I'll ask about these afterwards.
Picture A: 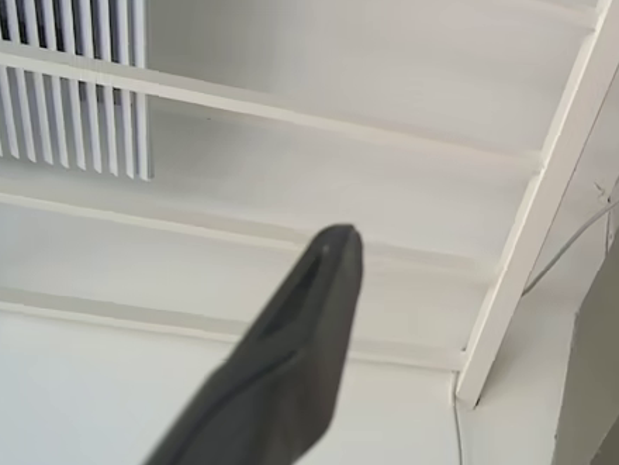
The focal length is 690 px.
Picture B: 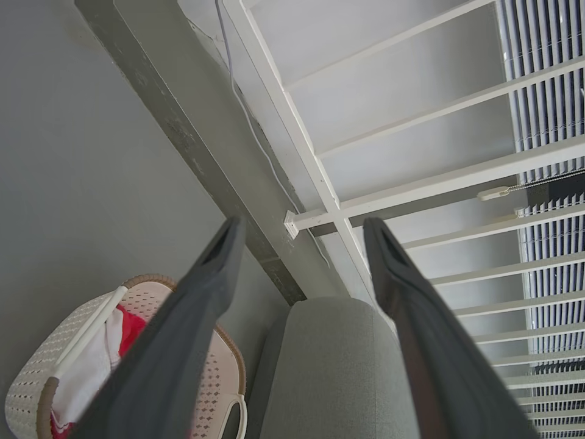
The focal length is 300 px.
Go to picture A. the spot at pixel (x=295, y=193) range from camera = 1142 millimetres
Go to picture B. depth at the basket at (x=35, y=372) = 309 millimetres
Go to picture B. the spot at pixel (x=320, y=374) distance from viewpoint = 603 millimetres
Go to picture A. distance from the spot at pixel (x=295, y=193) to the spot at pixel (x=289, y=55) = 226 millimetres
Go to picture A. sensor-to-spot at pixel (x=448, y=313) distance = 1087 millimetres
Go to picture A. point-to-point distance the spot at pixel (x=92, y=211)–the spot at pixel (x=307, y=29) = 377 millimetres
